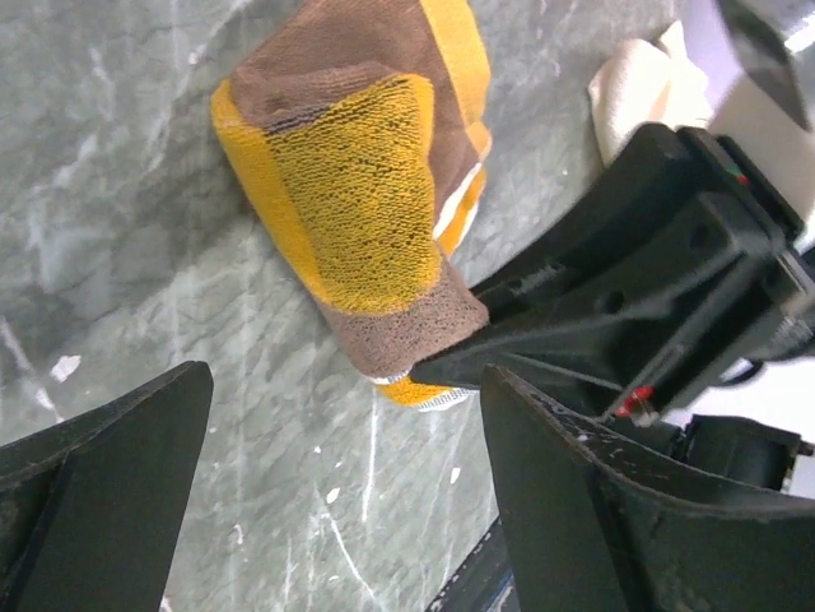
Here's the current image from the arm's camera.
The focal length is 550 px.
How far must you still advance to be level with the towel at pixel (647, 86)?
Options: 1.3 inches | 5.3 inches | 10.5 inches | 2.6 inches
10.5 inches
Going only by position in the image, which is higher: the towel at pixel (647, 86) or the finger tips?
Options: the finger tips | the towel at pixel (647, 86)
the towel at pixel (647, 86)
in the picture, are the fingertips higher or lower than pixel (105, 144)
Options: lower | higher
lower
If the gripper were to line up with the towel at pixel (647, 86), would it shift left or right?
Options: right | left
right
